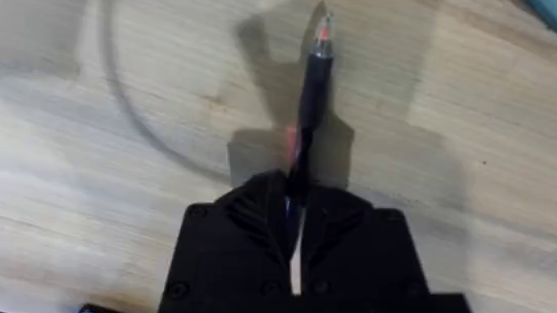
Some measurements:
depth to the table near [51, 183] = 22.1 cm
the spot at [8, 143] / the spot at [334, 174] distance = 17.5 cm
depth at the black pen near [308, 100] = 17.4 cm
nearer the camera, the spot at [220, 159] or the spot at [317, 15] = The spot at [317, 15]
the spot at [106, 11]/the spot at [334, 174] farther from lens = The spot at [334, 174]
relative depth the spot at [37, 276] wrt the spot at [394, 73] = 10.3 cm
